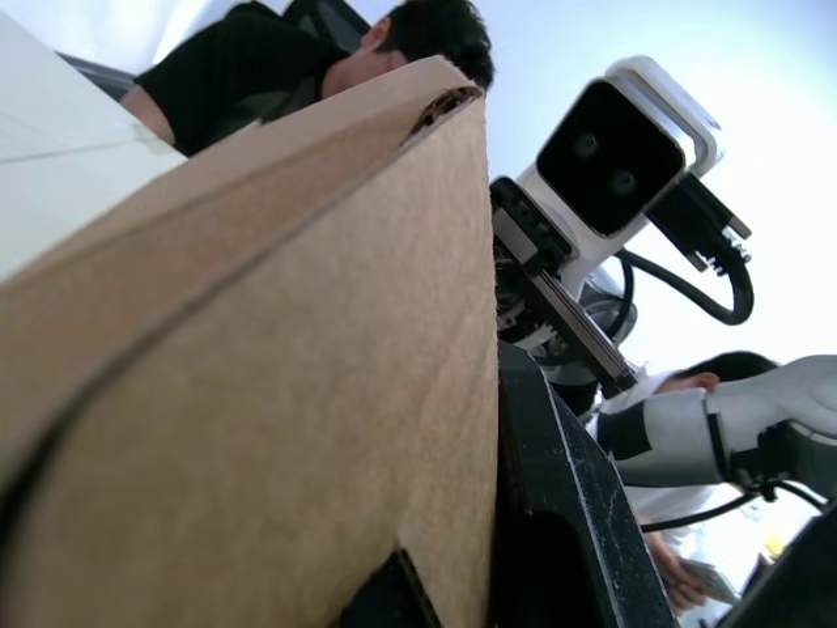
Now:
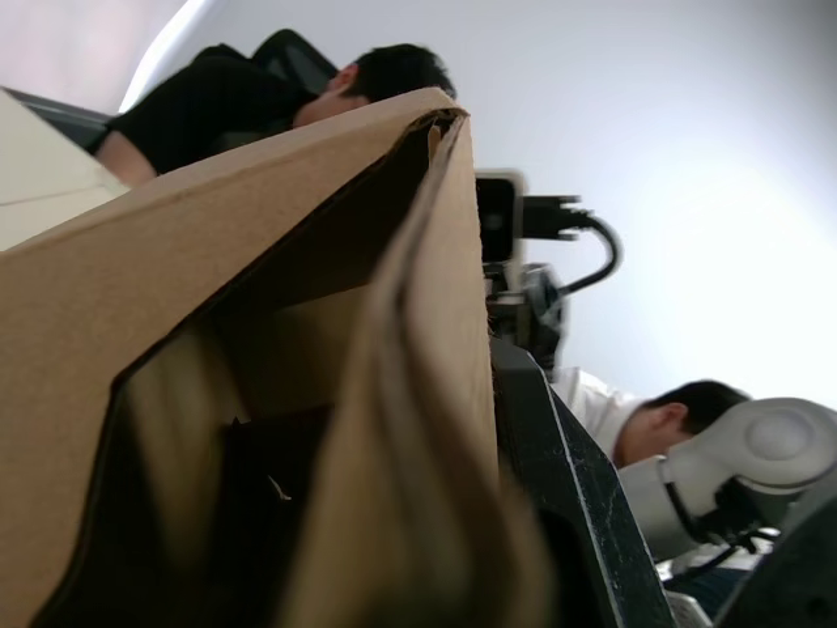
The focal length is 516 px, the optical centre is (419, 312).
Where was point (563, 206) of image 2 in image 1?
moved
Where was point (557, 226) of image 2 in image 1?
moved
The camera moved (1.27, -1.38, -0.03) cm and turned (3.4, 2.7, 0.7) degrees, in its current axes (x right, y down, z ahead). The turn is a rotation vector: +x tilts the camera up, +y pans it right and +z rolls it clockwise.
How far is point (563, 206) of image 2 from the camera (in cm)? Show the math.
Match in image 1: it moved, so can't triangulate
Depth ~ 24.3 cm
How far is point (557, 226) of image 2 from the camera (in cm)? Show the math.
Match in image 1: it moved, so can't triangulate
Depth ~ 24.0 cm
